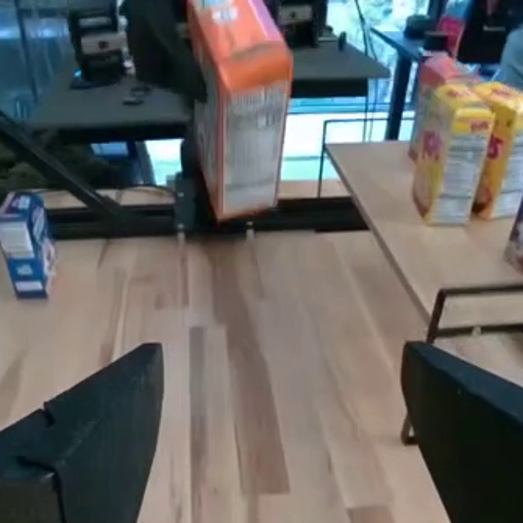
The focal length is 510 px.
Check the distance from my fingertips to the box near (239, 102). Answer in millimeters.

211 mm

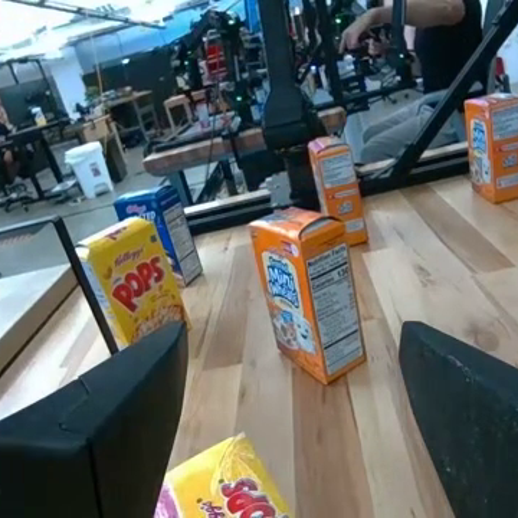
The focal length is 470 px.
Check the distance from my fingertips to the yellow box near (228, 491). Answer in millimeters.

59 mm

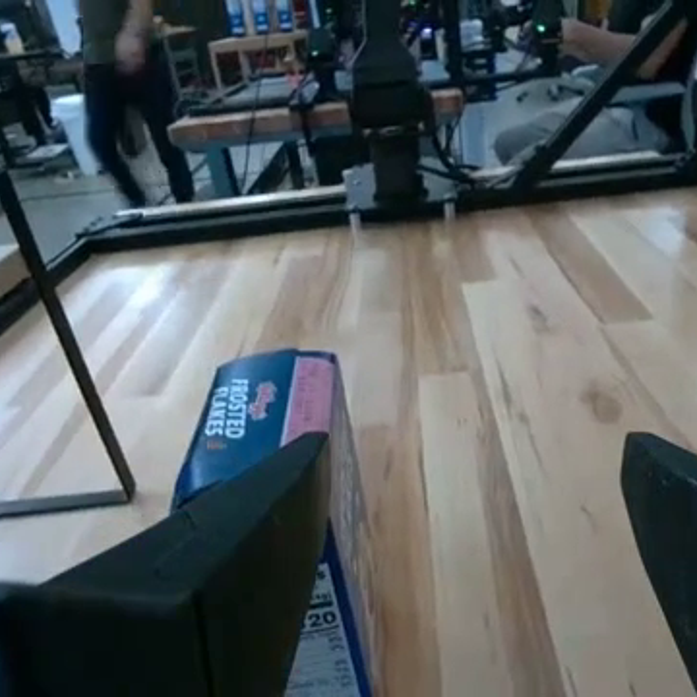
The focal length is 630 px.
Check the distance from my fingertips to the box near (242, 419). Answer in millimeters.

87 mm

